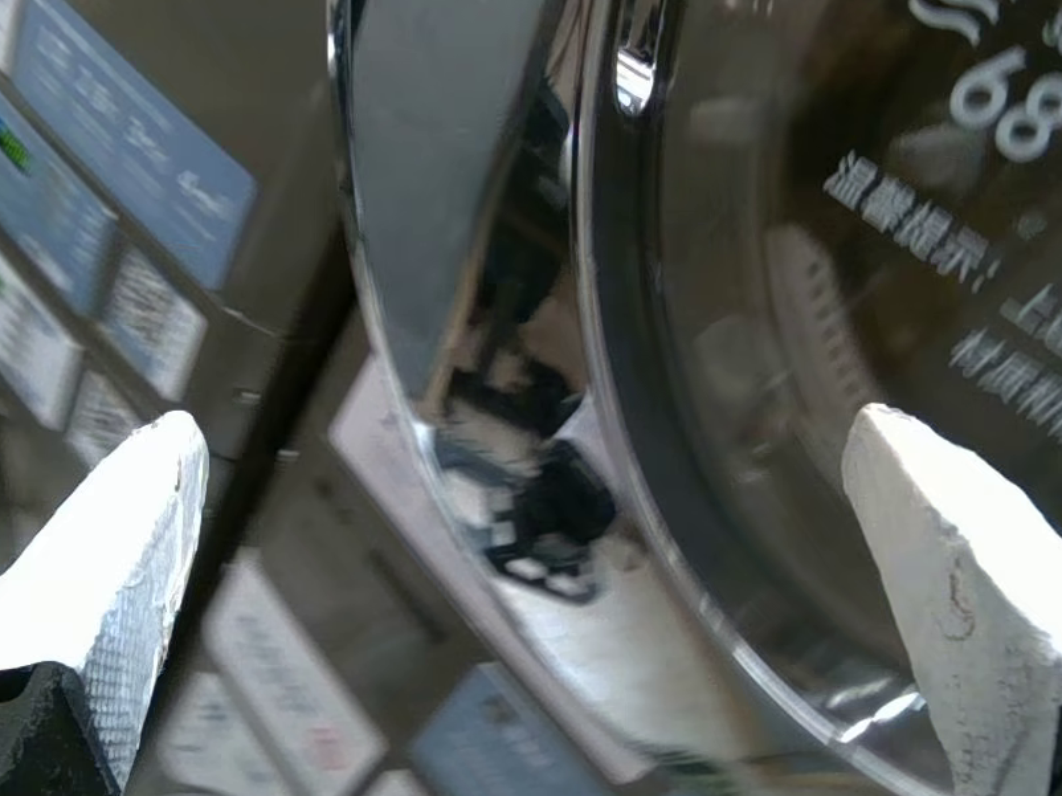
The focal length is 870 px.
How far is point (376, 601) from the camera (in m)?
0.58
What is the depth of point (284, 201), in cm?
56.9
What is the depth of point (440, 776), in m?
0.58
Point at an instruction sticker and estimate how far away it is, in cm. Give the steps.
Pixel: (322, 733)
Endpoints: (224, 586), (357, 786)
Apparent size = √((357 − 224)² + (786 − 586)²) = 240 px
Physical size ≈ 19.4 cm
Distance from the camera = focal length × physical size ÷ apparent size = 870 × 19.4 ÷ 240 = 70.3 cm
